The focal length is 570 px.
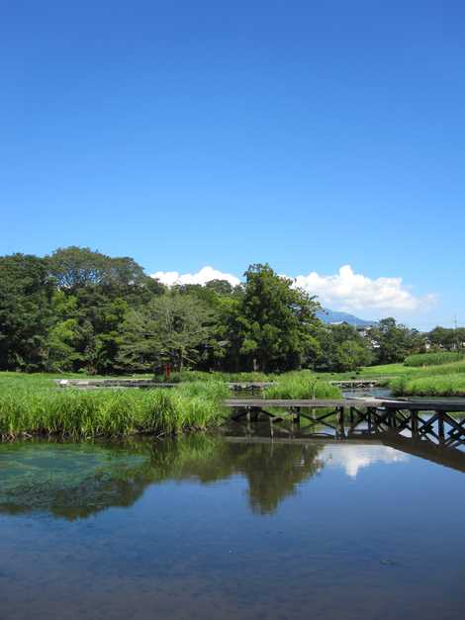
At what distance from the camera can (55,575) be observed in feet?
26.0

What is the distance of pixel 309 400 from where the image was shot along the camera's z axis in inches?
961

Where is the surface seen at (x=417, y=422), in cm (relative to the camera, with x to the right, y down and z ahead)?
(731, 447, 2261)

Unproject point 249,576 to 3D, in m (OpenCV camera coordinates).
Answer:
(0.24, 3.64, 7.78)

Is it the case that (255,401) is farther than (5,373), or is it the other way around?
(5,373)

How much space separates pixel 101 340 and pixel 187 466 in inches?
1965

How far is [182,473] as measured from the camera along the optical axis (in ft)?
47.9

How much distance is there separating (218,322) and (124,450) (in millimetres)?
36355

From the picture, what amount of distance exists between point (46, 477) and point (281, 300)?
39.6m

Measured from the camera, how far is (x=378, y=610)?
674 centimetres

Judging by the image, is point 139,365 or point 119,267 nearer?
point 139,365

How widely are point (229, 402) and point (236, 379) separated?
20.9m

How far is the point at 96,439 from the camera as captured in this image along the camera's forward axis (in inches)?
750

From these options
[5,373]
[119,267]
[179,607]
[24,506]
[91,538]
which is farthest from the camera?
[119,267]

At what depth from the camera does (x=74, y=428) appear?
19.0 m

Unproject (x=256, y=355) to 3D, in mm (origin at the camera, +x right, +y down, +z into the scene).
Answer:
(2230, 4187, 52531)

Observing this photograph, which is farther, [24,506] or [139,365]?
[139,365]

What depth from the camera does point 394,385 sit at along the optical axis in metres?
39.1

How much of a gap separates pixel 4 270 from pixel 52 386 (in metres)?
33.0

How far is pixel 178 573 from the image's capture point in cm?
796

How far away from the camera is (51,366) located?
57562 mm

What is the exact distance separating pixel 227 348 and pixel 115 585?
45.0 m

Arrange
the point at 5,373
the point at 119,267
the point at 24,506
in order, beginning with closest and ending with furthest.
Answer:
the point at 24,506 < the point at 5,373 < the point at 119,267
